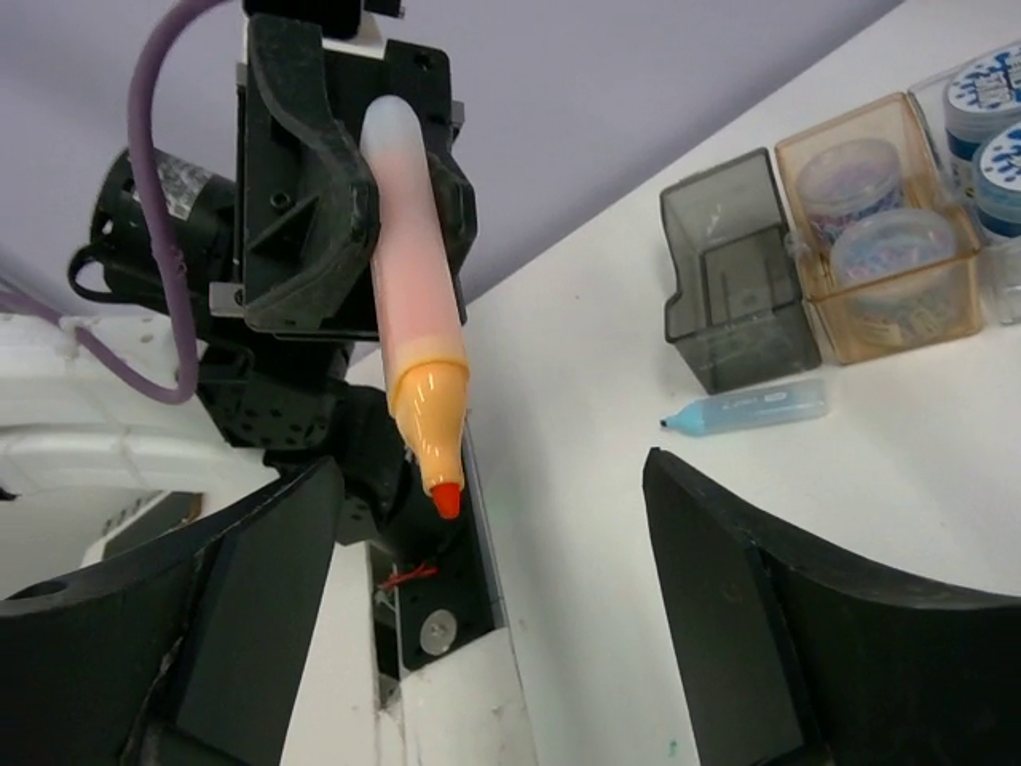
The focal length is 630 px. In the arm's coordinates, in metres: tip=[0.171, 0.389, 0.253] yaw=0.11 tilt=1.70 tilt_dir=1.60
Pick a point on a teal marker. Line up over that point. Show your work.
Teal marker: at (800, 399)
Where the gripper would land: (773, 754)
Offset right in the image ~ 0.074 m
Offset up in the image ~ 0.172 m
Image right, in the arm's axes = (cos(yaw), sin(yaw)) = (cos(0.11), sin(0.11)) = (0.994, 0.110)
Image up, in the arm's axes = (-sin(yaw), cos(yaw)) = (-0.110, 0.994)
Move = offset right * image right + offset up * image up = 0.074 * (0.994, 0.110) + 0.172 * (-0.110, 0.994) = (0.055, 0.179) m
Target = tip + move = (0.171, 0.389) + (0.055, 0.179) = (0.226, 0.568) m
Length of the move = sqrt(0.055**2 + 0.179**2) = 0.187 m
Lined up to begin with (within 0.02 m)? 0.187 >= 0.02, so no
